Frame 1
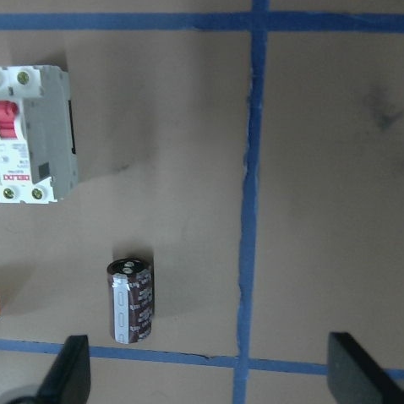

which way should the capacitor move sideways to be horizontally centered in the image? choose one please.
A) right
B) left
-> A) right
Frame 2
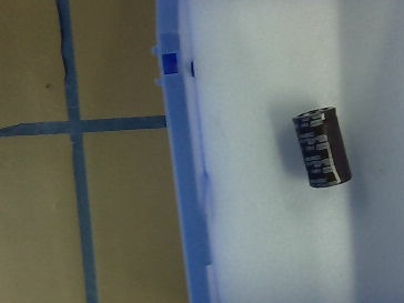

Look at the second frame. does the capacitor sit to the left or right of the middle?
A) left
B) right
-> B) right
